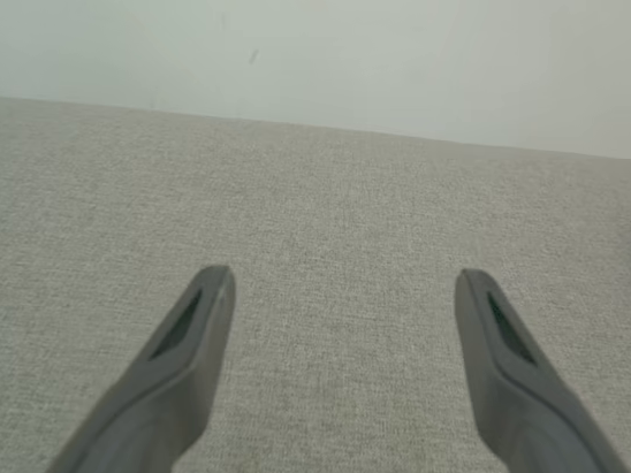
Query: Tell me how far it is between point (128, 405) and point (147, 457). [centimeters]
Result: 0.7 cm
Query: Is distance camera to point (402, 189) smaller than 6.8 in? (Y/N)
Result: N
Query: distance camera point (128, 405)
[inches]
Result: 3.1 in
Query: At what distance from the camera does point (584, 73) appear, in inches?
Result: 23.6 in
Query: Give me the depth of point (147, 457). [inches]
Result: 3.0 in
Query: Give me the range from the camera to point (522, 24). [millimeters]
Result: 579 mm
